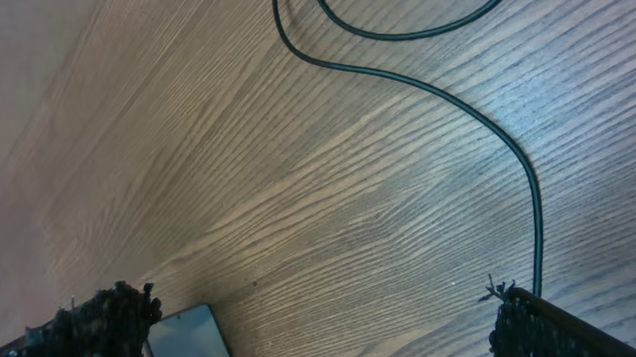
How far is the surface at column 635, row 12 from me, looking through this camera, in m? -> 0.194 metres
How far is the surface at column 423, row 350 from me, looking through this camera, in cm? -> 27.3 centimetres
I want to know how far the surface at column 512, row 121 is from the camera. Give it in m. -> 0.231 metres
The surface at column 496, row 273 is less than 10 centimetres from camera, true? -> no
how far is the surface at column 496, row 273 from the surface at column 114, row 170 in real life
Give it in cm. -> 48.6 centimetres
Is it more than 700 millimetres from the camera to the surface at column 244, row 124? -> no
